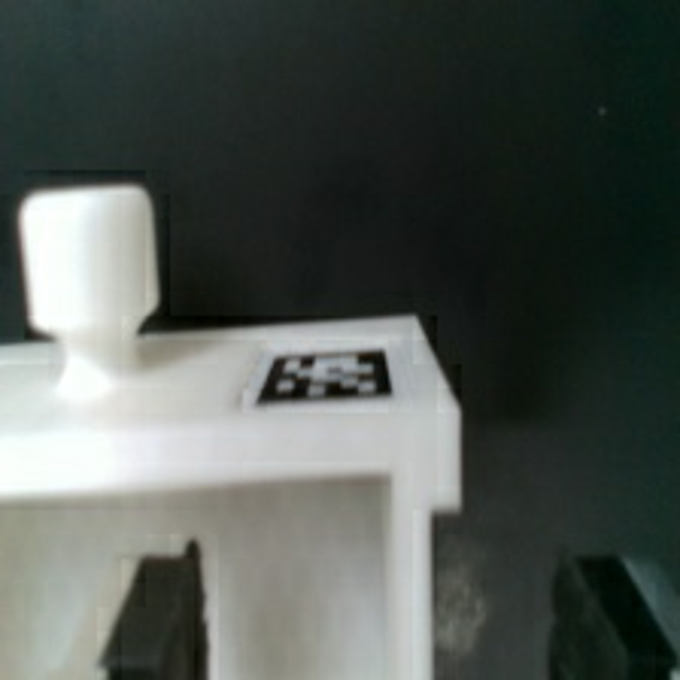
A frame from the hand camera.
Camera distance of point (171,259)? I'd say 10.5 centimetres.
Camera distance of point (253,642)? I'd say 11.5 centimetres.
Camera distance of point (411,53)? I'd say 9.7 centimetres.
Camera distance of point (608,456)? I'd say 10.9 centimetres.
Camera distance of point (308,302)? I'd say 10.5 centimetres.
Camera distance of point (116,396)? I'd say 7.6 centimetres.
